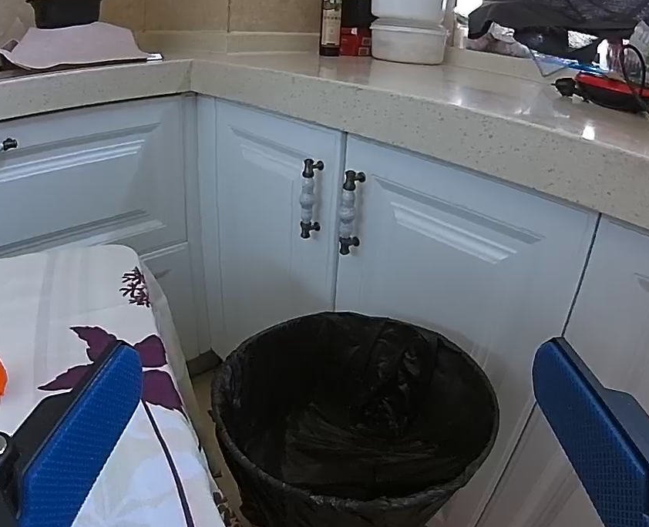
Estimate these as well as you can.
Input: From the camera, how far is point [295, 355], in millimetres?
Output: About 536 mm.
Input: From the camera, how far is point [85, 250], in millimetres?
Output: About 507 mm.
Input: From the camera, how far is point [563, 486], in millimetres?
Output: About 512 mm.
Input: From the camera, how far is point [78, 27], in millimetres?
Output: About 804 mm.
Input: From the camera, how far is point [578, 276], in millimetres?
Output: About 434 mm.
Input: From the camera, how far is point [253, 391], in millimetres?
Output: About 479 mm.
